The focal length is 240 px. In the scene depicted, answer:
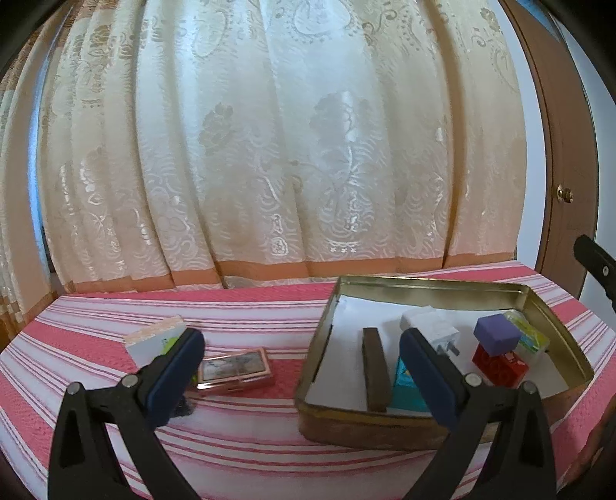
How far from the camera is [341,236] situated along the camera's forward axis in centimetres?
37.5

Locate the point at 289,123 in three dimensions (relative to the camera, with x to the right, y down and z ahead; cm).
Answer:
(-1.7, -21.4, 31.4)

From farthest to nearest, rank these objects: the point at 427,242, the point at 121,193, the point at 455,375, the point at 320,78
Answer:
the point at 427,242 > the point at 121,193 > the point at 320,78 > the point at 455,375

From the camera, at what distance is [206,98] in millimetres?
288

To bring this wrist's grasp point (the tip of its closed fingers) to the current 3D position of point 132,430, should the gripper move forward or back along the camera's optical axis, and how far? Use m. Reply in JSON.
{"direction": "back", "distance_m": 0.091}

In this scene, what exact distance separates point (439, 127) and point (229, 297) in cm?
45.1

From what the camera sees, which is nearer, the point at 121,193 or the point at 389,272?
the point at 121,193

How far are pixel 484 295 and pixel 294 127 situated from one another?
14.52 inches

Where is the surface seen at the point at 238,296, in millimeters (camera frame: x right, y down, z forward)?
(-102, 54, 368)

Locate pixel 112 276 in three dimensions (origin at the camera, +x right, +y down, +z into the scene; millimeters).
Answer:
(-392, 29, 374)

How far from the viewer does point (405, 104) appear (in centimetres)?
29.6

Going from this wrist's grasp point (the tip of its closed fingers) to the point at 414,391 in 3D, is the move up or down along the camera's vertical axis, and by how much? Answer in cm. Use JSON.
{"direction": "down", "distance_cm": 6.2}

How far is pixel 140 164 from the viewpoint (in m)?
0.28

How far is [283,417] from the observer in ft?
0.55

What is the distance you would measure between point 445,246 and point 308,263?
10.61 inches

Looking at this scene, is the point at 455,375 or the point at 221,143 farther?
the point at 221,143

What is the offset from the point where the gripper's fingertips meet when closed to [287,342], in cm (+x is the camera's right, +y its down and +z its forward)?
(-1.6, 5.8, 13.2)

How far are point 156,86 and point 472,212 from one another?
23.14 inches

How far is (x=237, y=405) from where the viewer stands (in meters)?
0.18

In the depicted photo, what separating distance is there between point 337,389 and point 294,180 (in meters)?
0.29

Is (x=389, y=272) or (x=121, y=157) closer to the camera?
(x=121, y=157)

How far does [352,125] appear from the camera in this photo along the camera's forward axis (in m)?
0.30

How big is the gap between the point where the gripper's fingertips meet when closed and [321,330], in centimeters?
8.9

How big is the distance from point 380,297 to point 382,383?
15.3 centimetres

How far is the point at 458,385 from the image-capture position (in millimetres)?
59

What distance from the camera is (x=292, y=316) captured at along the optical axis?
0.31 metres

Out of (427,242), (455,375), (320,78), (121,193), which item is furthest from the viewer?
(427,242)
